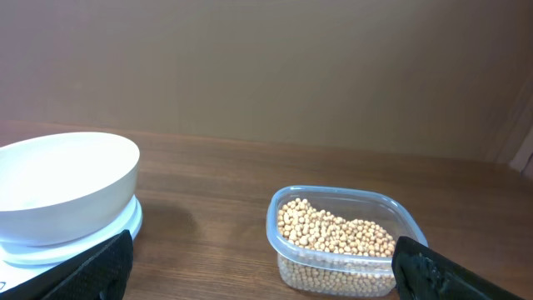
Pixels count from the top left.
If something struck the white bowl seen at column 69, row 171 on its right as seen in the photo, would the white bowl seen at column 69, row 171 move toward the edge or the middle of the frame? the edge
Measuring sideways from the white bowl seen at column 69, row 171, which edge of the frame, right or left, could a ruler reach in the shortest distance? left
If the image is split into two equal columns numbered 0 and 1 from the right, which holds the scale seen at column 27, row 261, column 0 or column 1? column 1
